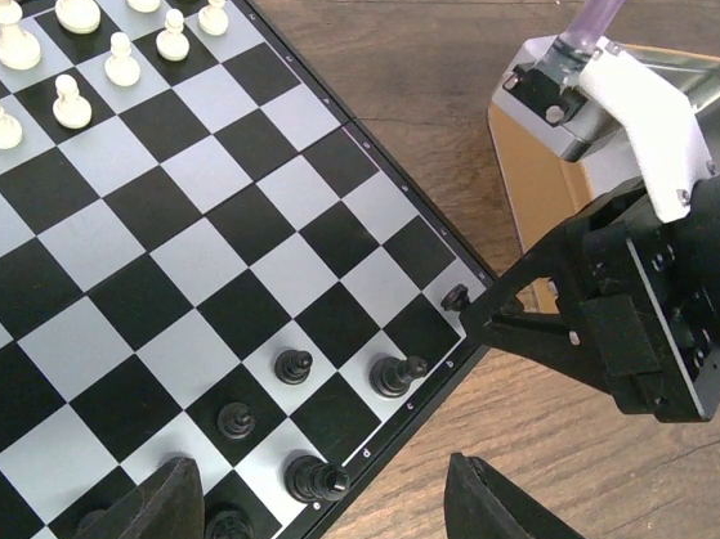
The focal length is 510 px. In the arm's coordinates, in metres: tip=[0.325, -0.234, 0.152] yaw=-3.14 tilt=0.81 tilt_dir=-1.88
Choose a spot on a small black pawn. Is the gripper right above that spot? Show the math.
Small black pawn: pixel (455, 297)
Where the gripper would land: (234, 483)
Offset right in the image: about 0.107 m
Offset up in the image: about 0.088 m
Image right, in the arm's axes = (cos(yaw), sin(yaw)) = (cos(-3.14), sin(-3.14)) = (-1.000, -0.002)
Image up, in the arm's axes = (-sin(yaw), cos(yaw)) = (0.002, -1.000)
Move = offset right * image right + offset up * image up = 0.107 * (-1.000, -0.002) + 0.088 * (0.002, -1.000) = (-0.107, -0.088) m
New position = tip + move = (0.325, -0.234) + (-0.107, -0.088) = (0.218, -0.322) m
Length of the move = sqrt((-0.107)^2 + (-0.088)^2) = 0.139 m
Lined up (within 0.02 m)? 0.139 >= 0.02, so no
